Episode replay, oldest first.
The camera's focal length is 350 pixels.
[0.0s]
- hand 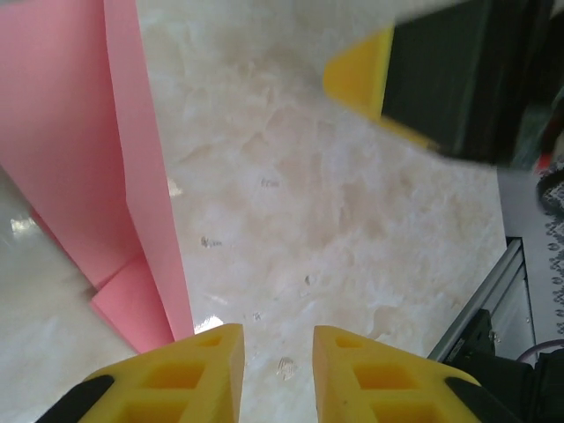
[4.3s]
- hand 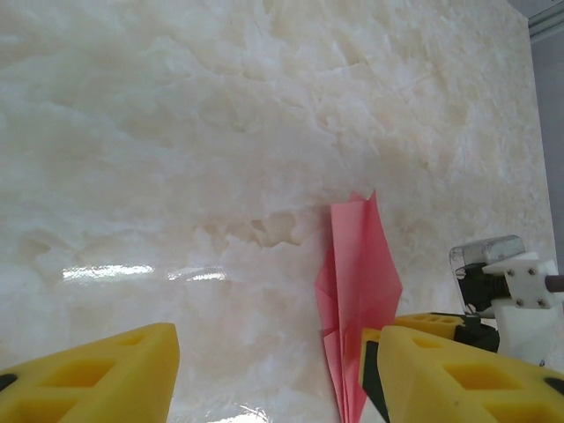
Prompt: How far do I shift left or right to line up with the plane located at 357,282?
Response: About 6.5 cm right, I think.

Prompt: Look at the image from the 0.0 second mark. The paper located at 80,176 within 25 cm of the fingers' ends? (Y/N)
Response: Y

